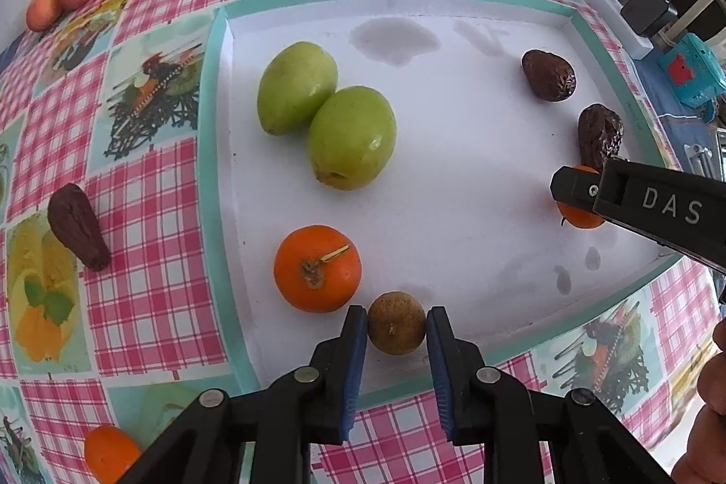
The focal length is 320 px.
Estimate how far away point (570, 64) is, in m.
0.208
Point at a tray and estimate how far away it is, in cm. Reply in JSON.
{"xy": [459, 223], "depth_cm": 15.7}
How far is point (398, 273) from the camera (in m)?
0.146
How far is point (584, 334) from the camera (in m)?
0.157
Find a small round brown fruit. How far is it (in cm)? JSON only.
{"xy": [397, 320], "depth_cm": 11.8}
